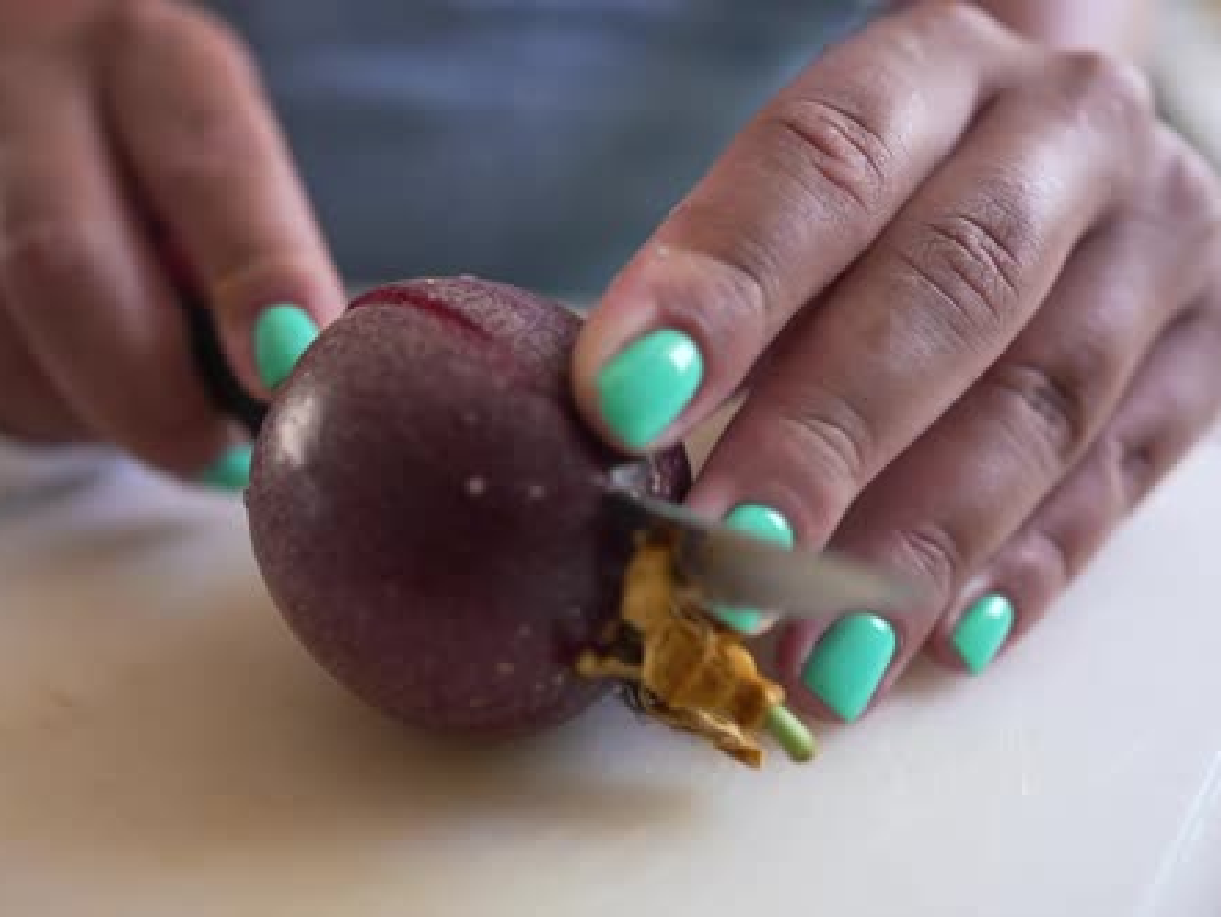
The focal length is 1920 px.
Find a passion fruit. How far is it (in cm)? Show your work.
Pixel: (446, 509)
Edge pixels: (407, 283), (484, 736)
Apparent span = sqrt((484 - 407)**2 + (736 - 283)**2) = 459 px
Actual span ~ 5.7 cm
Distance from the camera = focal length * actual span / apparent span = 1920 * 5.7 / 459 = 23.8 cm
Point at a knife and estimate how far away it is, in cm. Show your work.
Pixel: (694, 534)
Edge pixels: (197, 357), (899, 606)
Apparent span = sqrt((899 - 197)**2 + (606 - 357)**2) = 745 px
Actual span ~ 9.0 cm
Distance from the camera = focal length * actual span / apparent span = 1920 * 9.0 / 745 = 23.2 cm
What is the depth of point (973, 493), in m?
0.27
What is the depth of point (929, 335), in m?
0.26
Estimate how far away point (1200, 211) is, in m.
0.31
